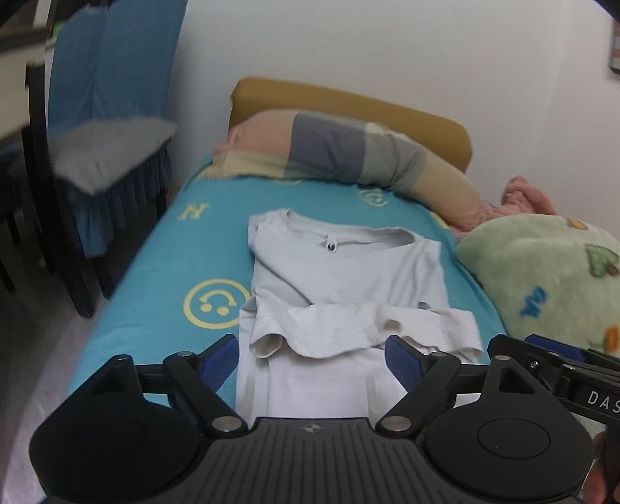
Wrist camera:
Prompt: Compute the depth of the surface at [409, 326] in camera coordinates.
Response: 26.7 cm.

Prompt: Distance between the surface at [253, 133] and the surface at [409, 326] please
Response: 49.9 cm.

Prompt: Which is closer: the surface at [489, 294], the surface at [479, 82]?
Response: The surface at [489, 294].

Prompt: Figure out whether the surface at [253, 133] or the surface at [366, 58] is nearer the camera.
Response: The surface at [253, 133].

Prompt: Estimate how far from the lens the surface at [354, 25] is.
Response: 70.2 cm.

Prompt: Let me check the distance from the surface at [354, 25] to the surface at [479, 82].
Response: 50.3 cm.

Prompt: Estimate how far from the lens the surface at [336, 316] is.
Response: 26.1 cm.

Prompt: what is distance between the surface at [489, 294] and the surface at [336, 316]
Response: 29.9 cm.

